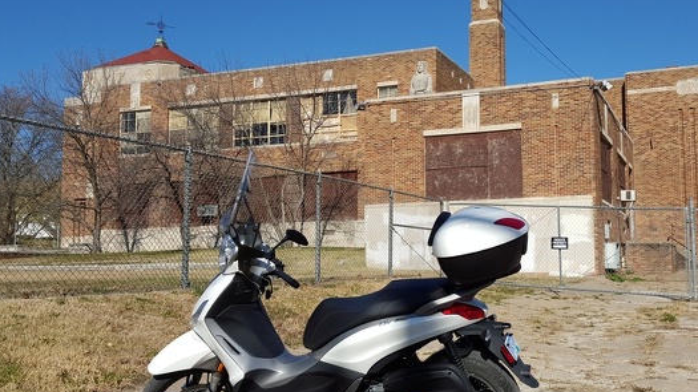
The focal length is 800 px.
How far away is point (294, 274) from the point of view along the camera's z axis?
1397 centimetres

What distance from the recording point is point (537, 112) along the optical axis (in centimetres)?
2490

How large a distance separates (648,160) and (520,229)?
3448 cm

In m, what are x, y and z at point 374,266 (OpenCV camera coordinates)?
(0.75, 2.07, 23.50)

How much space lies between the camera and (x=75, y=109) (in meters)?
37.8

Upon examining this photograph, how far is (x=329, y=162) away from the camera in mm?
36954

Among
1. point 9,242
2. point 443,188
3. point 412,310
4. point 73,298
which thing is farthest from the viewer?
point 443,188

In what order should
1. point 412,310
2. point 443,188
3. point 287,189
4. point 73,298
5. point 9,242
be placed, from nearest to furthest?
point 412,310
point 73,298
point 9,242
point 443,188
point 287,189

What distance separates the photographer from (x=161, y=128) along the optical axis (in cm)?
4041

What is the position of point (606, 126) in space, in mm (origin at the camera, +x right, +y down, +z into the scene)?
(8974, -2404, 27337)

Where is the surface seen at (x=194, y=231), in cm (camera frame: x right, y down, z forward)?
(-325, 75, 1706)

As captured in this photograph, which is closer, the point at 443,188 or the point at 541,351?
the point at 541,351

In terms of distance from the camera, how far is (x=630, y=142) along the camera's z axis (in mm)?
35909

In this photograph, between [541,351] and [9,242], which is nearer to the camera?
[541,351]

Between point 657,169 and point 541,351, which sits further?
point 657,169

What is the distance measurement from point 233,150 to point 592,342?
94.7 ft

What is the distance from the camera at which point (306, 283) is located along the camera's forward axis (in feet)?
39.8

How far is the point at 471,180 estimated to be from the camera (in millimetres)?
26093

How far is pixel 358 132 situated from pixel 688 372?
95.5 feet

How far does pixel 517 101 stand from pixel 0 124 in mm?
14937

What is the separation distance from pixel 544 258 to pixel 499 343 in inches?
769

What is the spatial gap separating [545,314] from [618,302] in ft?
9.79

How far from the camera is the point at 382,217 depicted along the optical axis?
25.0 meters
